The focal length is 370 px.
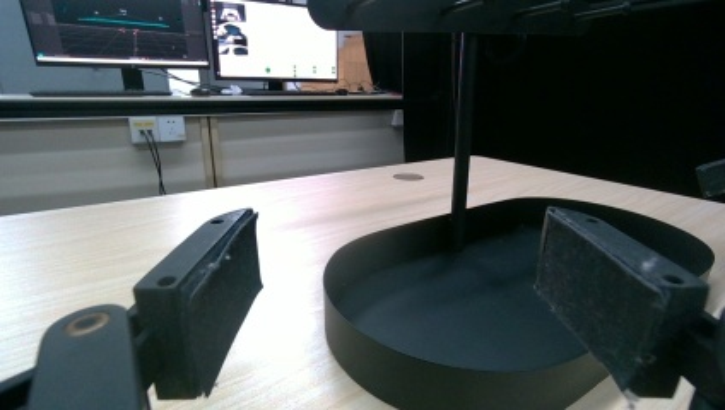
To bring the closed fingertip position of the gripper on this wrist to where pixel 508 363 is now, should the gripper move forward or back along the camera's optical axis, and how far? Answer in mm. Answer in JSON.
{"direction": "forward", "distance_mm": 74}

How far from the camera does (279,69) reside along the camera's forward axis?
169.9 cm

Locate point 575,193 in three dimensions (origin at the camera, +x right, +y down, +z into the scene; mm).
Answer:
(293, -16, 509)

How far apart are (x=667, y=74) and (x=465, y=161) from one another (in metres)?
0.879

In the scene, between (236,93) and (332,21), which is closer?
(332,21)

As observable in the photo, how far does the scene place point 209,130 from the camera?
1.377 m

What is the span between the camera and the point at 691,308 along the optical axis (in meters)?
0.053

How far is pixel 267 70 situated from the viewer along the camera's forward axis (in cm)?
167.9

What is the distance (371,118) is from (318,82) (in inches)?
13.64

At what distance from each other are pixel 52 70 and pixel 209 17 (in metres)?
0.634

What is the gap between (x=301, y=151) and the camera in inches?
62.65

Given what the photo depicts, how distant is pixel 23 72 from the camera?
54.55 inches

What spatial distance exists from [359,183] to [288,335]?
35.0cm

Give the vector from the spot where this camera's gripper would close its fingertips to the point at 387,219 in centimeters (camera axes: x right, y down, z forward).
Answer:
(1.7, 0.8, 28.9)

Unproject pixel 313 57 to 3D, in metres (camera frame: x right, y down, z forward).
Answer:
(-0.232, -0.704, 1.758)

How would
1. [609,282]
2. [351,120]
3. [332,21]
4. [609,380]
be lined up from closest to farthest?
[609,282], [609,380], [332,21], [351,120]

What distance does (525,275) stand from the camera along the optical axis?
0.276 m

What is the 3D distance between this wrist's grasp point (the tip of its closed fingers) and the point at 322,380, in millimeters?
106

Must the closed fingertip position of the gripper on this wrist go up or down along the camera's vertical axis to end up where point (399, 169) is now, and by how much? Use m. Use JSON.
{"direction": "up", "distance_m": 0.067}

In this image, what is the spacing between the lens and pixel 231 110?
1.259 m

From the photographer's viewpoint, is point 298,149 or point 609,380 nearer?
point 609,380

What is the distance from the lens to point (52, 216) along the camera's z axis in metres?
0.404

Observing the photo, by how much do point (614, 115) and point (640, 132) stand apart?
0.076 m

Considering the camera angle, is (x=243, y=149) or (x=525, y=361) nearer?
(x=525, y=361)

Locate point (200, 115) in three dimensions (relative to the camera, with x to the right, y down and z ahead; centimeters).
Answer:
(-59.1, -32.9, 135.1)

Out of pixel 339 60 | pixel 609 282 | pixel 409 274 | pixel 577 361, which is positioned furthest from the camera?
pixel 339 60

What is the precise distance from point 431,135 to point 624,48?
786mm
